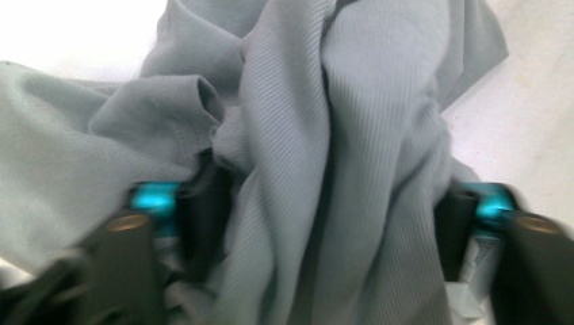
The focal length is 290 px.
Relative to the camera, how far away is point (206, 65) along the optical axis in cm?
11.9

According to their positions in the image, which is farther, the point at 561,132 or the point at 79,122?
the point at 561,132

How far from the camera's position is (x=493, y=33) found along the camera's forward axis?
0.138 m

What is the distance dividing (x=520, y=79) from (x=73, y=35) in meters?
0.222

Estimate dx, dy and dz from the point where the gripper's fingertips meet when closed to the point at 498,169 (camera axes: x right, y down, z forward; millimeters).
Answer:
(100, -2, 39)

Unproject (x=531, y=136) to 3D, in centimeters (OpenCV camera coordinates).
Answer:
(12.8, -1.3, 15.1)

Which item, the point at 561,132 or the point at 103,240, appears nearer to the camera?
the point at 103,240

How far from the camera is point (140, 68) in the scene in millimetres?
138

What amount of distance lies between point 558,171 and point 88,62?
24.5 centimetres

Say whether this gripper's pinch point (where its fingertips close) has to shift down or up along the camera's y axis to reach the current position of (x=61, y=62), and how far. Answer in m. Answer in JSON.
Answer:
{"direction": "up", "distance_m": 0.054}

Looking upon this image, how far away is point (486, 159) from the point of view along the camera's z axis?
0.150m

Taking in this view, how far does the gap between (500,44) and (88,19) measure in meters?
0.200

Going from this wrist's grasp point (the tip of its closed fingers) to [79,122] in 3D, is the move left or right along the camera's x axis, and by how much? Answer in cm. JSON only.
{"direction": "left", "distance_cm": 9.5}

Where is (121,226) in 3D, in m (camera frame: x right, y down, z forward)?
(-0.037, 0.015, 0.066)

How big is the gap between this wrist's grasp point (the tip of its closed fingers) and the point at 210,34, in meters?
0.069

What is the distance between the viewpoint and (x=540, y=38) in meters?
0.148

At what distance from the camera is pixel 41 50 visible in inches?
5.42

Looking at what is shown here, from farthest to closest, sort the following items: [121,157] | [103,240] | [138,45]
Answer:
1. [138,45]
2. [121,157]
3. [103,240]

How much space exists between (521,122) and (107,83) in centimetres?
20.8

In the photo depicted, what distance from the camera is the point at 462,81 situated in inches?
5.55

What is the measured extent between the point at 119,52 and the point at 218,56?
58mm

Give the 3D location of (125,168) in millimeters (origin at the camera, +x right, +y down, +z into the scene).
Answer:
(-60, 3, 110)

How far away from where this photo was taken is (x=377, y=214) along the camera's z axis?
3.02 inches

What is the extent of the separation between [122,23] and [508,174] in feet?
0.680

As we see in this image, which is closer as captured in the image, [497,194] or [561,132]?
[497,194]

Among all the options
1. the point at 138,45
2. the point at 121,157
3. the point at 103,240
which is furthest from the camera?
the point at 138,45

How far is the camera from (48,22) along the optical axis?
13.7cm
